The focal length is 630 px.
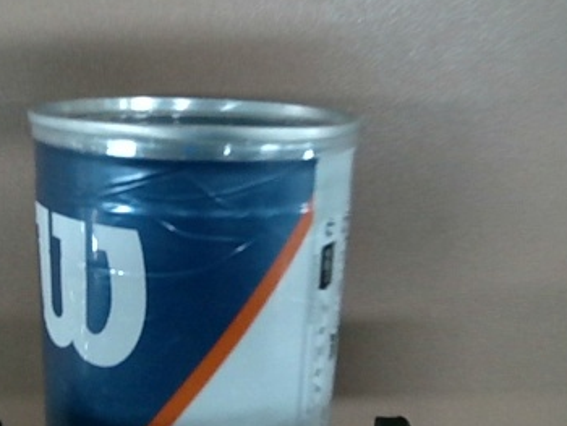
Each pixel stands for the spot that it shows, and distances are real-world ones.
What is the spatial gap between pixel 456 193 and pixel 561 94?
0.040 meters

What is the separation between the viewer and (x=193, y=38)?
17.5cm

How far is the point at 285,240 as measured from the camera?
0.122m

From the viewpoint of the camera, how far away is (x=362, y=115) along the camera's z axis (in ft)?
0.599

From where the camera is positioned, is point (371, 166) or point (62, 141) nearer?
point (62, 141)

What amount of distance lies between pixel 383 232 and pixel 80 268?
0.328 feet

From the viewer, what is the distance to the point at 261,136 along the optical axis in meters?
0.116

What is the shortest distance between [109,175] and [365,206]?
0.311 ft

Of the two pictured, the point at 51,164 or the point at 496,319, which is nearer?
the point at 51,164

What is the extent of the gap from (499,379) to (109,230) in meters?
0.144

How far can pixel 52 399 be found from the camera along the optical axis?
5.33 inches

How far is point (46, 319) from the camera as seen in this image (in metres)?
0.133

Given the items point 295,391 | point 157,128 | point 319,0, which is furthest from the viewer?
point 319,0

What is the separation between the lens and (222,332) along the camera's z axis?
0.122m

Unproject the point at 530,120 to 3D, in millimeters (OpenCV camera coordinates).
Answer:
(71, -27, 185)

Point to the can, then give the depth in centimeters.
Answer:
[187, 297], 11.8 centimeters

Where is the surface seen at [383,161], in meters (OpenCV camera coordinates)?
(0.029, -0.015, 0.186)

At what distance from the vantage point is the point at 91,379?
12.5 cm
